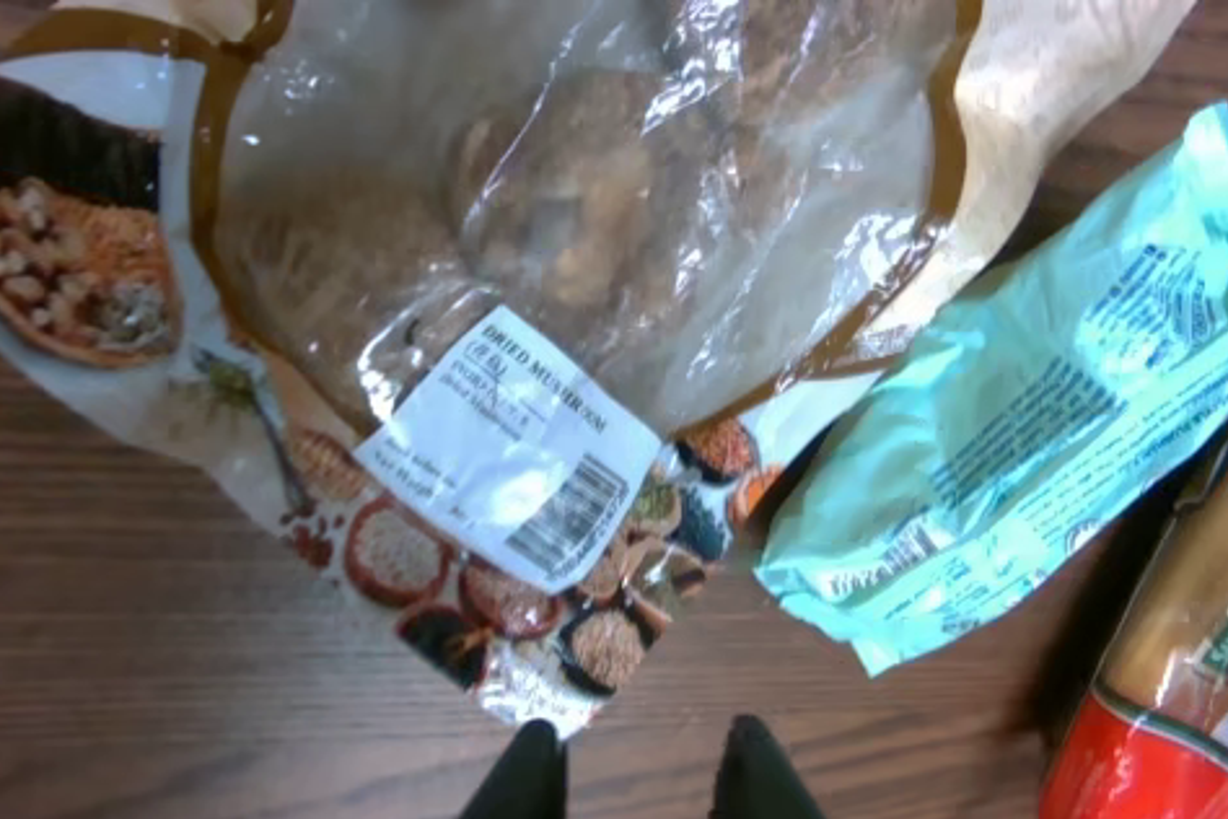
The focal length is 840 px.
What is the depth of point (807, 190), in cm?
15.3
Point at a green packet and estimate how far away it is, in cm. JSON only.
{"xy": [1076, 374], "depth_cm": 16.6}
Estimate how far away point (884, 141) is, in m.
0.153
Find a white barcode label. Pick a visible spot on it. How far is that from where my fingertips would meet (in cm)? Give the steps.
Where the fingertips would meet: pixel (621, 764), depth ≈ 9.5 cm
White barcode label: pixel (511, 454), depth ≈ 15.6 cm
Ahead = object depth - fingertip depth = 15.6 - 9.5 = 6.1 cm
Right of the fingertips ≈ -2.1 cm
Down from the fingertips ≈ -3.6 cm
Distance = sqrt(ahead^2 + right^2 + down^2) = sqrt(6.1^2 + (-2.1)^2 + (-3.6)^2) = 7.4 cm
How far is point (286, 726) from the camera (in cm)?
20.7
